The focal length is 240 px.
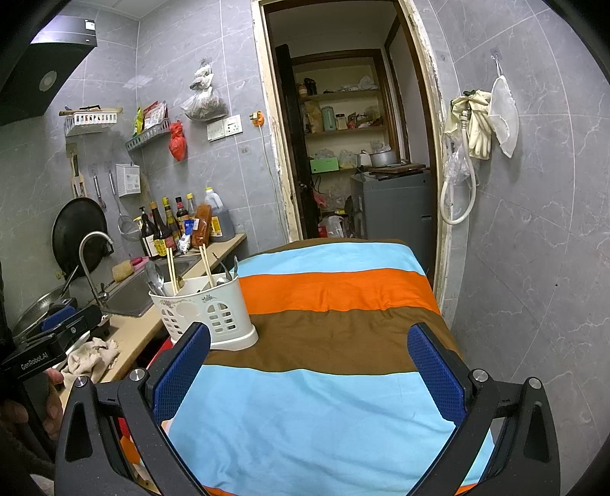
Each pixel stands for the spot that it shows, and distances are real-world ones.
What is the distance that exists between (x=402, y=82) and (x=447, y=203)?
128.6cm

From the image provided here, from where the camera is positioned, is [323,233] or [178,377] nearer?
[178,377]

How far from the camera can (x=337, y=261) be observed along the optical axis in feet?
2.077

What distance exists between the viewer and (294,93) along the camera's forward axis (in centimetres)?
153.1

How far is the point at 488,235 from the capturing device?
0.738 metres

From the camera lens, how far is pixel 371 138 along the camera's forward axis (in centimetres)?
202.9

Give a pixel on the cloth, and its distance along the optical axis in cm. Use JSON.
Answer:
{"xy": [328, 412], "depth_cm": 24.4}

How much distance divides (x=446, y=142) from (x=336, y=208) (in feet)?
4.628

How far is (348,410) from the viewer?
9.60 inches

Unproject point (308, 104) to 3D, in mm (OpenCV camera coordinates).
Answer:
(13, -1450, 1890)

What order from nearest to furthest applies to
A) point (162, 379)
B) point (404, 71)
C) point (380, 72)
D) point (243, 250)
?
point (162, 379), point (243, 250), point (404, 71), point (380, 72)

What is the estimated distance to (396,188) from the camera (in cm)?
126.5

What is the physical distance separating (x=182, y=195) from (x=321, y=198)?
1333 mm

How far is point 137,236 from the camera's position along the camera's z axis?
3.071 ft

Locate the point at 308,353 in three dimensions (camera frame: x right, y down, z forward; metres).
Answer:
(0.002, 0.155, 0.355)

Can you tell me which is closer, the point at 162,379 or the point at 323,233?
the point at 162,379

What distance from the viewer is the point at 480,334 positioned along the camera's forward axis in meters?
0.814

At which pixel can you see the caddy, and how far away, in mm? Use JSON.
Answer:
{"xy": [208, 311], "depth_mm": 359}

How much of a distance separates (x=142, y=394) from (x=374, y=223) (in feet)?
4.616
